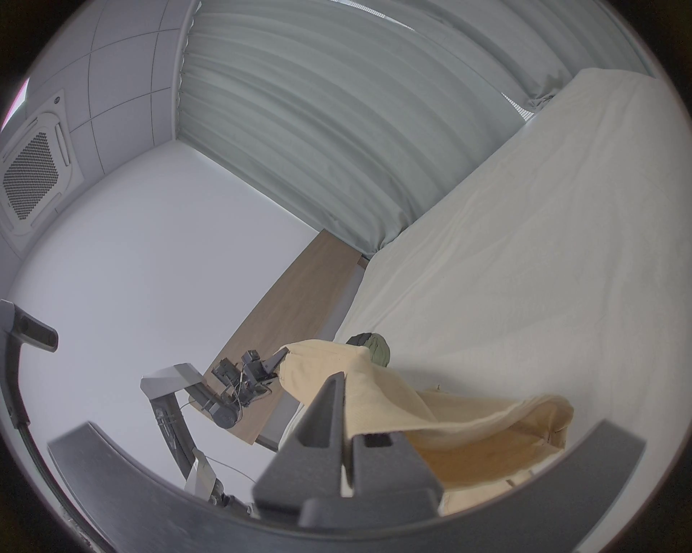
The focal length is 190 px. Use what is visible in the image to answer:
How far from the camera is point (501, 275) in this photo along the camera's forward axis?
343 millimetres

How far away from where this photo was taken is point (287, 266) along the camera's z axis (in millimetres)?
1316

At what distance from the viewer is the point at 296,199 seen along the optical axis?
141.9cm

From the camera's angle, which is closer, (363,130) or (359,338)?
(359,338)

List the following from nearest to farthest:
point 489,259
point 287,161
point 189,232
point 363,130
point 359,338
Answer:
point 489,259 → point 359,338 → point 363,130 → point 189,232 → point 287,161

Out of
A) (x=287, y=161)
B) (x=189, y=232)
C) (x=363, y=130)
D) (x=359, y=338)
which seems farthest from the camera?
(x=287, y=161)

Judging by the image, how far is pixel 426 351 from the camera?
418 millimetres

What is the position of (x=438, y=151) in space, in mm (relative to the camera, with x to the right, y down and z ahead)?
(510, -692, 848)

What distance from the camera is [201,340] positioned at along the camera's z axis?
2.735ft

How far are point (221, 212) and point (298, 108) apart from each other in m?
0.94

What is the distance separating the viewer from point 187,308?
2.856 ft

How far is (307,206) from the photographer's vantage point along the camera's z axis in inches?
56.56

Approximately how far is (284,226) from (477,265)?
1.40m

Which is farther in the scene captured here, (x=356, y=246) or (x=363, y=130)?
(x=356, y=246)

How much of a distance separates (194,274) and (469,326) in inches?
53.82

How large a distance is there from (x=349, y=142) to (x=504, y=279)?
44.17 inches

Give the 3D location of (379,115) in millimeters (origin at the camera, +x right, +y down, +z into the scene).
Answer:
(185, -881, 815)

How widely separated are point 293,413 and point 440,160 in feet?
5.21

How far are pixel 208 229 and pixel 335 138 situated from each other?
1074 mm

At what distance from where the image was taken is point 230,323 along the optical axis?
949mm

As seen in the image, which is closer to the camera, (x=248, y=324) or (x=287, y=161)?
(x=248, y=324)

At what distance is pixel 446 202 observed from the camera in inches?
35.71

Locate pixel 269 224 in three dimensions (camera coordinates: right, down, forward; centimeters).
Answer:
(-61.4, -42.6, 141.0)
